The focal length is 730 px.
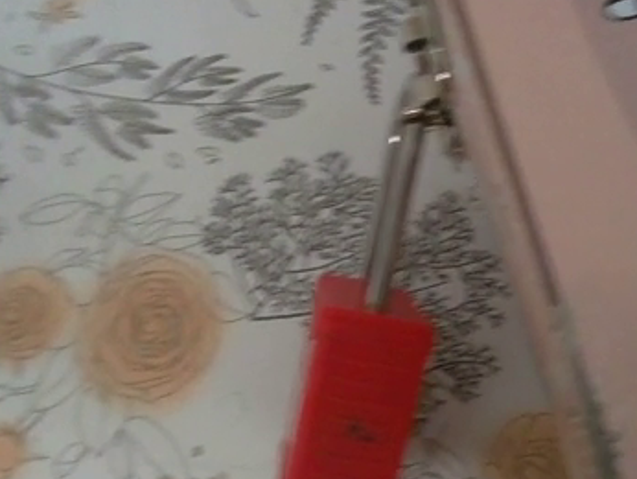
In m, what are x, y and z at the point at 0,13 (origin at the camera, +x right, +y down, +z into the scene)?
(-0.103, -0.073, 0.245)

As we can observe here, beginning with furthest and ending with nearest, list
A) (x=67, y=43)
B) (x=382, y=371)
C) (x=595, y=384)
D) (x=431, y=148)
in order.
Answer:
1. (x=67, y=43)
2. (x=431, y=148)
3. (x=382, y=371)
4. (x=595, y=384)

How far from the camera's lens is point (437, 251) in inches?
6.87

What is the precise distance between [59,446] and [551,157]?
156mm

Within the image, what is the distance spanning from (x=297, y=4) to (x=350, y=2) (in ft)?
0.052

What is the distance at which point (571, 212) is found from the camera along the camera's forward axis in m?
0.082

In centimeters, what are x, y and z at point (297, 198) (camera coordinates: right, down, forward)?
(-0.5, -1.1, 19.1)

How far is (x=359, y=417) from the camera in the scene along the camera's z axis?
0.124m

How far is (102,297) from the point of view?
20.0 cm

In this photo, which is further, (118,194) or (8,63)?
(8,63)

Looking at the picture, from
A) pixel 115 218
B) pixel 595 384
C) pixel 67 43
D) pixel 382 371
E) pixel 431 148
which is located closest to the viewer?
pixel 595 384

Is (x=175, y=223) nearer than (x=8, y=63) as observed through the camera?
Yes

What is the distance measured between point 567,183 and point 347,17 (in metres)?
0.134

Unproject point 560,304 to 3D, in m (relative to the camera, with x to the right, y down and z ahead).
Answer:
(0.027, 0.007, 0.079)

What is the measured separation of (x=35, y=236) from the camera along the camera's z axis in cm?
21.4

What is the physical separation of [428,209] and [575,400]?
10.6 cm

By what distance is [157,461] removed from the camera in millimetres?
181

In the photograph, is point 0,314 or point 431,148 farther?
point 0,314

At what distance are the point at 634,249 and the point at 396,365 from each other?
54 mm

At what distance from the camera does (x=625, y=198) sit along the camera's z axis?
0.263 feet

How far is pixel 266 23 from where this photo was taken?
211 millimetres

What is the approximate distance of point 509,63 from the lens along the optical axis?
0.090m

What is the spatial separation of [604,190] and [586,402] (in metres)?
0.024
